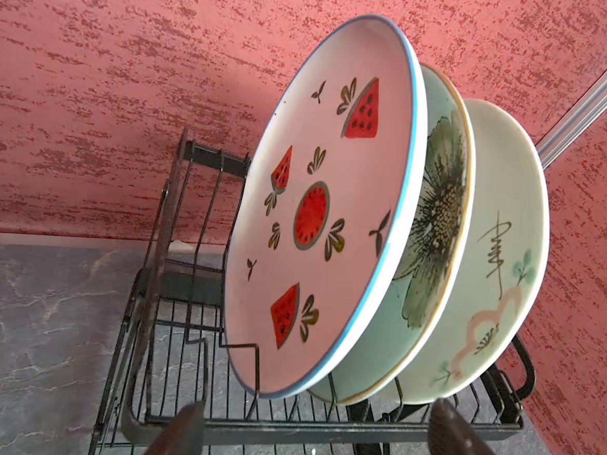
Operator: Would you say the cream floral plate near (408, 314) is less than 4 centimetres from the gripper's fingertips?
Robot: No
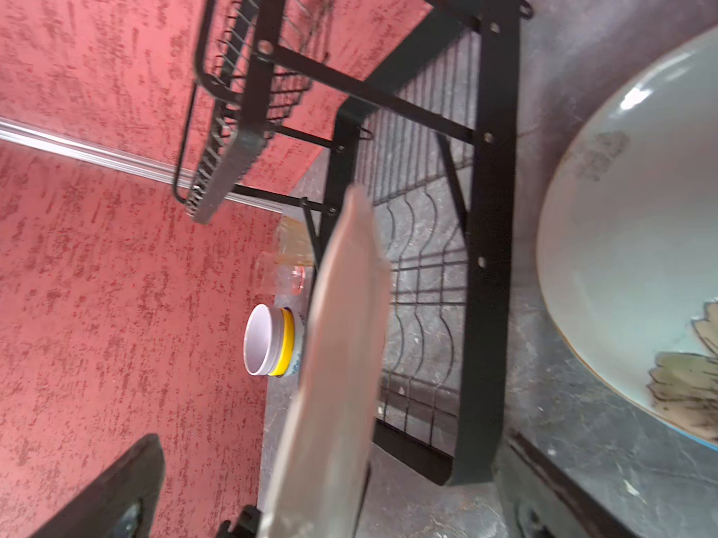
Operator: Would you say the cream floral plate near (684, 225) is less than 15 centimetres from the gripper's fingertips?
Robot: No
